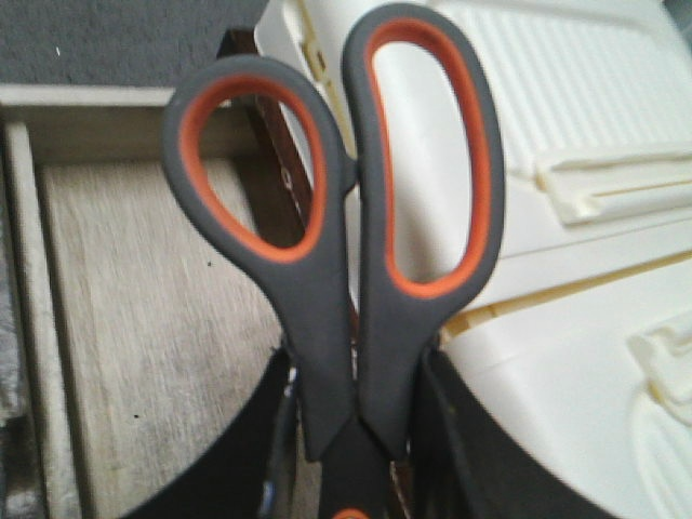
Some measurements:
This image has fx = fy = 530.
By my estimate, point (x=520, y=214) is one hundred seventy-eight millimetres from the camera.
Taking depth into account, point (x=384, y=331) and point (x=504, y=61) are one hundred fifty-five millimetres apart.
Comparing how far point (x=231, y=440) and point (x=504, y=61) are from the camera, the nearer is point (x=231, y=440).
The range offset of point (x=642, y=187) beyond point (x=291, y=390) is one hundred twenty-one millimetres.
